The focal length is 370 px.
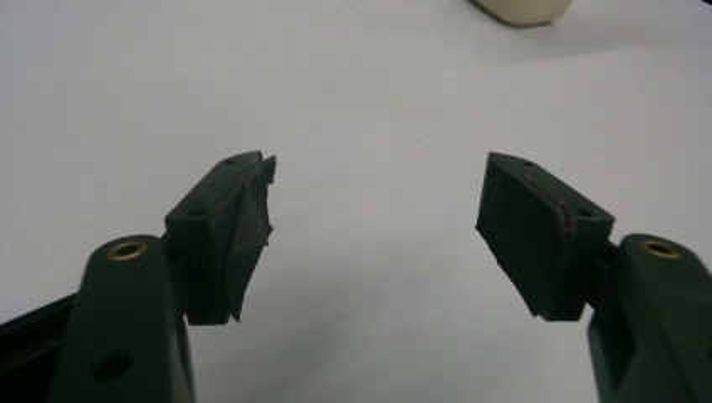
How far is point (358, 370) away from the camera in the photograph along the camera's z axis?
4.88 inches

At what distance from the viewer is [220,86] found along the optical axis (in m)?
0.207

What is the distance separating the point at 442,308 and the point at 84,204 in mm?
149

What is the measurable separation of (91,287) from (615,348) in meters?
0.095

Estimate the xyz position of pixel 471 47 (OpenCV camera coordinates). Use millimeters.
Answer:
(92, -124, 292)

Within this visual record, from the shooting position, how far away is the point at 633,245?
7.2 cm

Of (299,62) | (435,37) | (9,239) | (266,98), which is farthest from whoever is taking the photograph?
(435,37)

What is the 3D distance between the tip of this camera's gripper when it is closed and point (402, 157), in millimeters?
92

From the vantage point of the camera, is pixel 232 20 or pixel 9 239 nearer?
pixel 9 239

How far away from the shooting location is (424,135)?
21.1 cm

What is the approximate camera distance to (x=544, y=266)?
8.2cm

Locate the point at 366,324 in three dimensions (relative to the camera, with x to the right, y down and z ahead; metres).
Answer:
(0.004, 0.045, 0.135)

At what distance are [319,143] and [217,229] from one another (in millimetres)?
121

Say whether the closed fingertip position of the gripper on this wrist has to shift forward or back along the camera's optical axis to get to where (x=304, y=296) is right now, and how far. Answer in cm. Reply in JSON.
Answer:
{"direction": "forward", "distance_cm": 3.0}

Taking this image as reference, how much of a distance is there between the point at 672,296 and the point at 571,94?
0.843ft

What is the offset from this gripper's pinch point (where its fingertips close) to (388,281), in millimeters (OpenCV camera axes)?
(8, 37, 40)

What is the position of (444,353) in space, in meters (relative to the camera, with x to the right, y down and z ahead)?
(0.032, 0.055, 0.133)

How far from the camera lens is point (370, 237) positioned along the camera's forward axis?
0.159 metres

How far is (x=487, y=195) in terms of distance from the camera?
10.7cm

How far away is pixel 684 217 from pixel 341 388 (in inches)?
8.44

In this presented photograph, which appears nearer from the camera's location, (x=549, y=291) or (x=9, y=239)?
(x=549, y=291)

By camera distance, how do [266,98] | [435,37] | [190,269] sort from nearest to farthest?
[190,269] < [266,98] < [435,37]

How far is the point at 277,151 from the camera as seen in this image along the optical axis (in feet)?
0.599

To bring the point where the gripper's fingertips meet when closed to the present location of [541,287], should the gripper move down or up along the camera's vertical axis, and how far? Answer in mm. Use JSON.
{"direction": "down", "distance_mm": 25}

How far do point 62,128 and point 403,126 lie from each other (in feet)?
0.558

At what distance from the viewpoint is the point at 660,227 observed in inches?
7.70

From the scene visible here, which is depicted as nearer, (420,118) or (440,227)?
(440,227)
